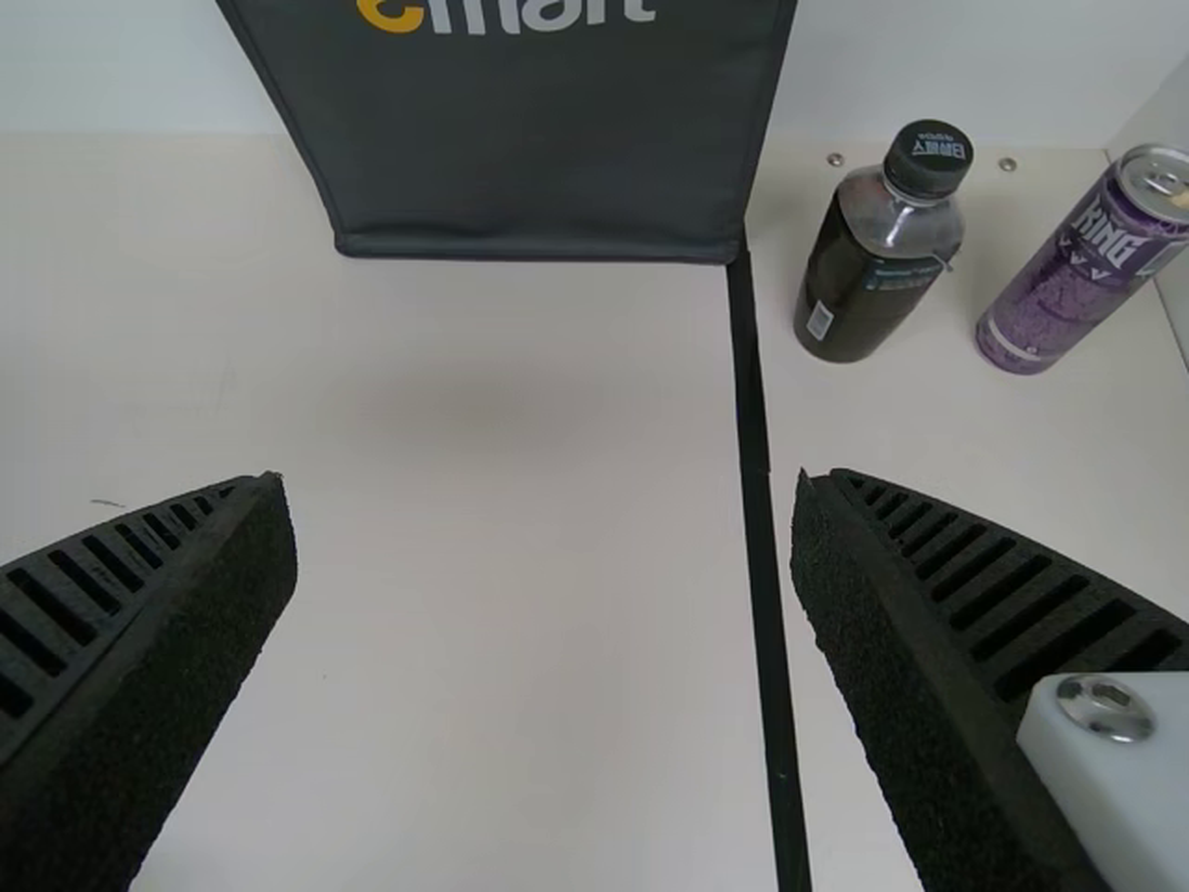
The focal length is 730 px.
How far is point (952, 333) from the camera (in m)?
0.522
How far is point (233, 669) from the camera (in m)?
0.092
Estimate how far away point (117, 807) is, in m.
0.069
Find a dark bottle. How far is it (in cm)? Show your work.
Position in the image: (883, 242)
Edge pixels: (825, 219), (948, 266)
Size in the image = sqrt((948 - 825)**2 + (266 - 219)**2) = 132 px
Actual size ~ 7.4 cm
Distance from the camera = focal length * actual size / size in the image = 730 * 7.4 / 132 = 40.9 cm
